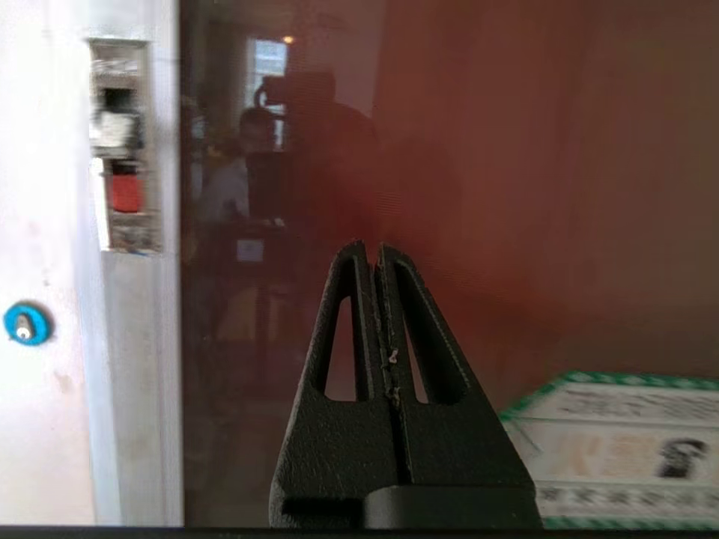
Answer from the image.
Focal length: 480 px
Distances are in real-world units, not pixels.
The spot at (61, 252) and the spot at (37, 471) are 292 millimeters apart.
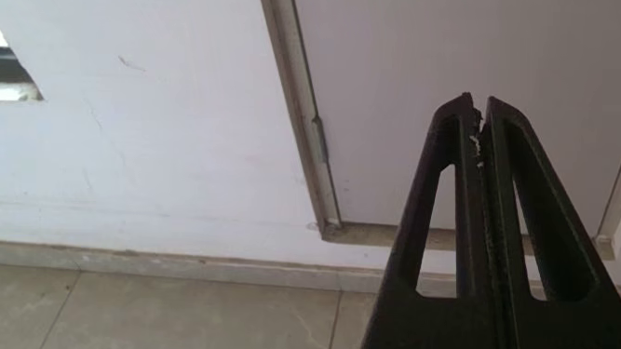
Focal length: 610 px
The spot at (600, 163) and the spot at (376, 56) are 417 millimeters apart.
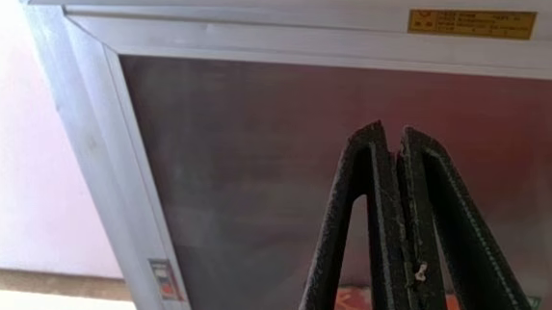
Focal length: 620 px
The spot at (291, 270) and the spot at (192, 190) are 158 millimeters apart.
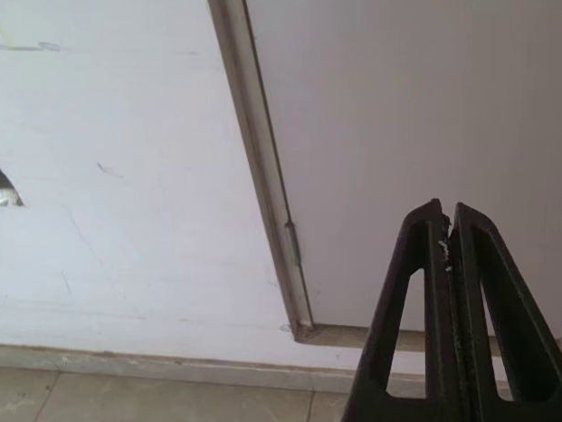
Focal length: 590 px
The spot at (246, 118) and the spot at (163, 341) are 636 millimeters apart.
